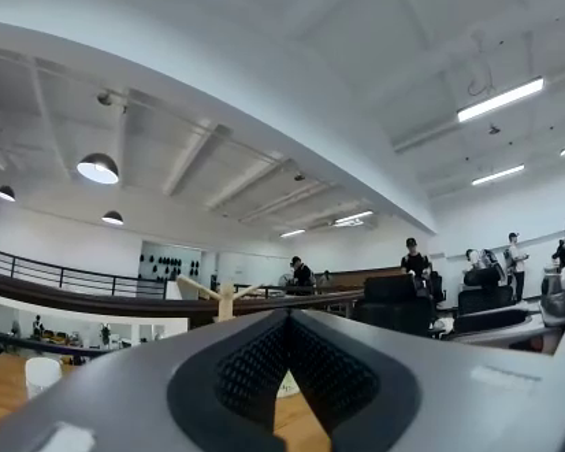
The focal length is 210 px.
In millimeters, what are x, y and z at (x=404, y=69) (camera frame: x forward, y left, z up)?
(2106, -1672, 2121)

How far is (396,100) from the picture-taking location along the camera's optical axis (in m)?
2.602

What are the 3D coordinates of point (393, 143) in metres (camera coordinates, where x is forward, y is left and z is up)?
(3.446, -2.116, 1.558)

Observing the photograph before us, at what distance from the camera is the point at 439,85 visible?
7.146ft

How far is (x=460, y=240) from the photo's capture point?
4360 mm

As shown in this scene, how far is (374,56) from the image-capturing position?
203.8cm

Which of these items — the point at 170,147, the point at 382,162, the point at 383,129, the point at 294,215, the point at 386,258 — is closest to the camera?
the point at 382,162

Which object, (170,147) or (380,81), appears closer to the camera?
(380,81)

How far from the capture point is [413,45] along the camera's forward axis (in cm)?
177.0

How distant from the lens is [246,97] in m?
1.254

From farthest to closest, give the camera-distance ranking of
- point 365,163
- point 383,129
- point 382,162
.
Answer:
point 383,129 > point 382,162 > point 365,163

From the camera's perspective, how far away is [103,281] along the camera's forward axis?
14.818ft

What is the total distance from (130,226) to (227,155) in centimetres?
373.0

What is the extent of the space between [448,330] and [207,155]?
4.806 metres

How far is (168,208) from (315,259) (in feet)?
16.527

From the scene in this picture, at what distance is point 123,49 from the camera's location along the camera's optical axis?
2.370 feet

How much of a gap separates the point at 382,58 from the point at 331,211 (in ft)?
14.866

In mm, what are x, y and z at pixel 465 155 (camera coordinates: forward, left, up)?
(3450, -4029, 1484)

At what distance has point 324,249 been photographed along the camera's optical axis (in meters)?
6.835

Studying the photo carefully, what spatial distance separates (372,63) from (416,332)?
3029mm

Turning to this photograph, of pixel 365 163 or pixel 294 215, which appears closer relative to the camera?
pixel 365 163

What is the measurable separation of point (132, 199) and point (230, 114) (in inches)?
228.38

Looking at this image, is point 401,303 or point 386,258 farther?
point 386,258
